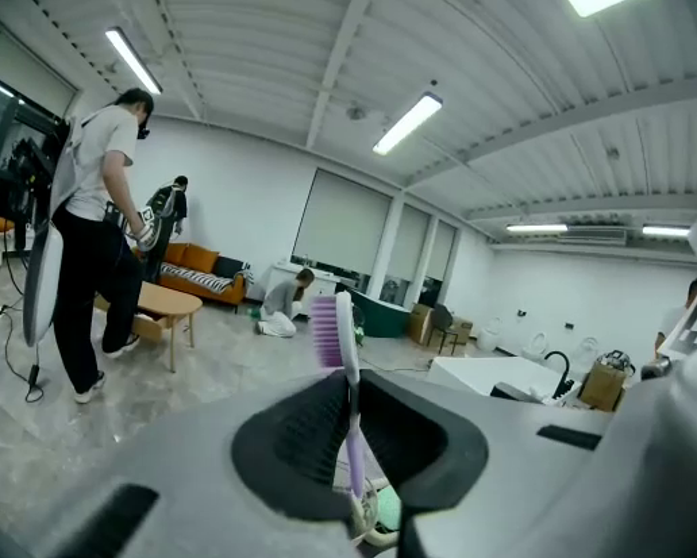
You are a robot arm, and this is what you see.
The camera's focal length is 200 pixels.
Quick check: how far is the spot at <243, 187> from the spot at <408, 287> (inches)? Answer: Roughly 149.3 inches.
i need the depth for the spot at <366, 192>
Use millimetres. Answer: About 3778 millimetres from the camera.
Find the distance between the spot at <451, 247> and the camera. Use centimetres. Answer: That's 451.5 centimetres.
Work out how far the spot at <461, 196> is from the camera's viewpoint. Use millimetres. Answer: Roughly 3570 millimetres.
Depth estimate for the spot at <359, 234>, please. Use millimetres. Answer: About 3855 millimetres.
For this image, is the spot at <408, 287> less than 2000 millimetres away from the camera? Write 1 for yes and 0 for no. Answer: 0
